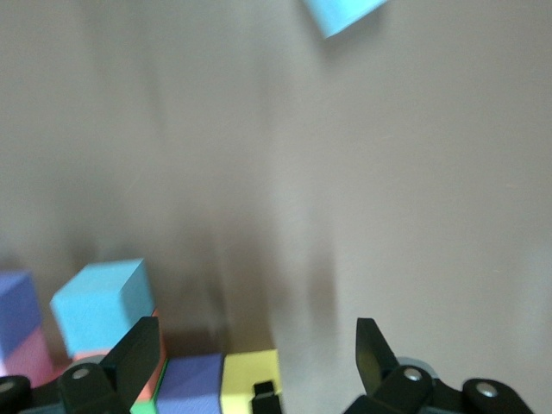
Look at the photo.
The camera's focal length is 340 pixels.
Which direction, left or right as seen by the camera, moves the light blue block near (334, 15) horizontally farther from the purple block near (20, 310)?
right
Ranked by vertical place in the image, with rank 1 nearest the top edge, which of the purple block near (20, 310) or the light blue block near (334, 15) has the higher-numbered rank?
the purple block
If you removed whichever of the light blue block near (334, 15) or the purple block near (20, 310) is further left in the image, which would remain?
the light blue block
